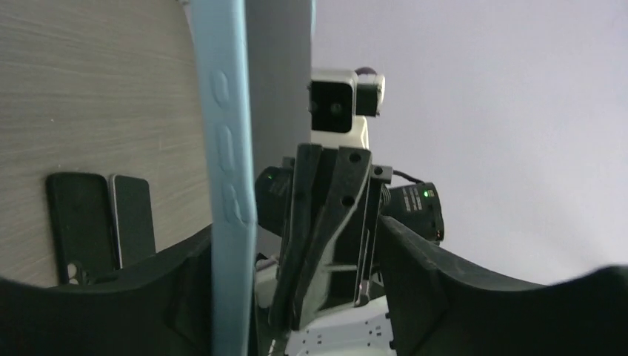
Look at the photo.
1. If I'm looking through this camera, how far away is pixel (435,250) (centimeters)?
9.6 cm
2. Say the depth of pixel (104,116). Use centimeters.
47.1 cm
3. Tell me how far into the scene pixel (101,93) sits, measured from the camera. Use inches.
18.7 in
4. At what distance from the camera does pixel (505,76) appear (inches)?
28.1 in
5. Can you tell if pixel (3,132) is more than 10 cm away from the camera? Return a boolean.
true
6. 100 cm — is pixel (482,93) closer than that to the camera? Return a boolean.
true
